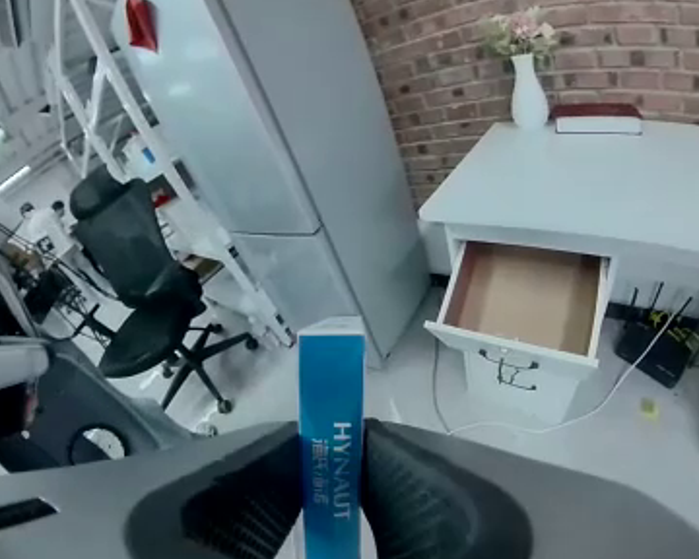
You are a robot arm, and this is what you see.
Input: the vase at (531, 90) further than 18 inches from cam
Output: yes
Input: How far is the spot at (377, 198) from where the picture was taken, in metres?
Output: ~1.034 metres
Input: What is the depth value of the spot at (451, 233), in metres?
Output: ~0.613 metres
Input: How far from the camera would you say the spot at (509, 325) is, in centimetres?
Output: ~61.9 centimetres
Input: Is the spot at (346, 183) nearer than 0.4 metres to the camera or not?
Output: no
